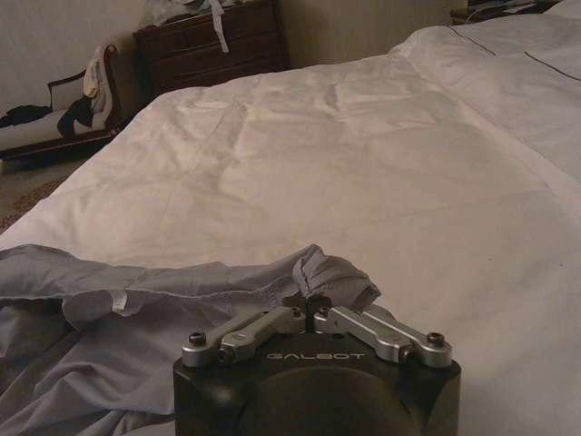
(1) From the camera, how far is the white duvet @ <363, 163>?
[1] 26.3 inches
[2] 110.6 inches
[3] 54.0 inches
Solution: 1
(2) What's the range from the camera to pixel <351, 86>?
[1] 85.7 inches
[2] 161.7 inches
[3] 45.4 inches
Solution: 3
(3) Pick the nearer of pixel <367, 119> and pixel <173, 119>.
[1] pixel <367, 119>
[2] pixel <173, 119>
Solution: 1
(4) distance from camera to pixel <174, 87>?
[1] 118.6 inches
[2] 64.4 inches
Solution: 1
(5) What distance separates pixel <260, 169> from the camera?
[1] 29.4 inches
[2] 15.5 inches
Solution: 1
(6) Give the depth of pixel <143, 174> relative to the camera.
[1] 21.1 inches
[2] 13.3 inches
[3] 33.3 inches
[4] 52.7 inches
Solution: 3
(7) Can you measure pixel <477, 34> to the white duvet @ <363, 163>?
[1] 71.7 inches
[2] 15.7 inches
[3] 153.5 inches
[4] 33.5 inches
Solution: 4
